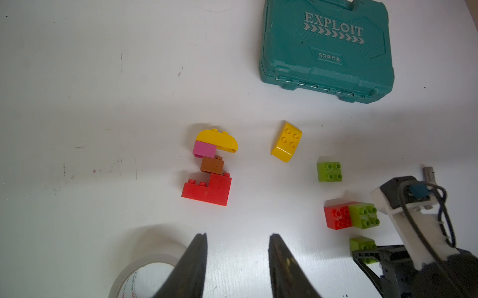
Q1. Determine whether the green brick at x=330, y=171 is within 100 millimeters of the end-effector fingertips.
A1. no

Q2. Would the gripper still be short of the grey bolt at x=429, y=172 after advancing 100 millimeters in the direction it points?
A2. yes

Q3. How much left-right adjustment before the fingers are lined up with the loose yellow brick at x=285, y=141 in mm?
A3. Best guess: 78 millimeters right.

Q4. Relative to the gripper, how far over to the left or right is the grey bolt at x=429, y=172 in mm?
A4. 372 millimeters right.

Q5. What is the forward (approach-axis) distance from the jaw tips to the loose yellow brick at x=285, y=141 in mm?
A5. 190 millimeters more.

